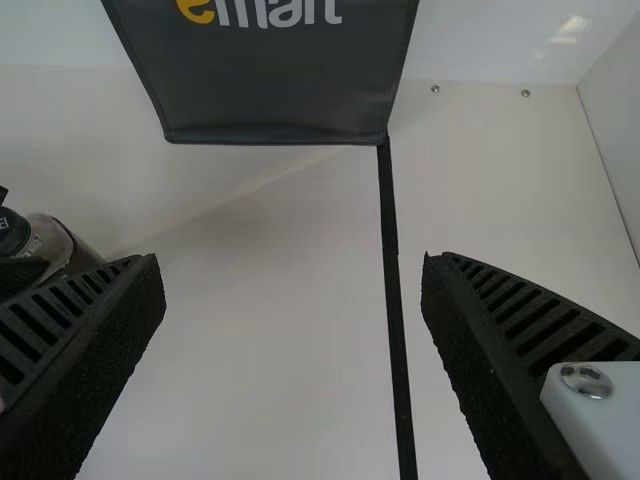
Say the depth of the spot at (437,36). Measure in cm. -> Approx. 52.9 cm.
How far into the scene is the spot at (575,40), counting from the camera? Measure in cm. -> Approx. 53.2 cm.
What's the depth of the spot at (36,24) in this frame? Measure in cm. -> Approx. 51.3 cm.
Tell me: the spot at (116,436) or the spot at (491,330), which is nearer the camera? -> The spot at (491,330).
For this image, determine the depth of the spot at (142,163). Measure in cm. -> Approx. 50.8 cm.
From the camera, how far is the spot at (339,216)? Measure in cm. -> Approx. 48.8 cm.
If you stretched a string from the spot at (116,436) straight to the spot at (142,163), how long would it be? Measure in cm. -> Approx. 32.0 cm.
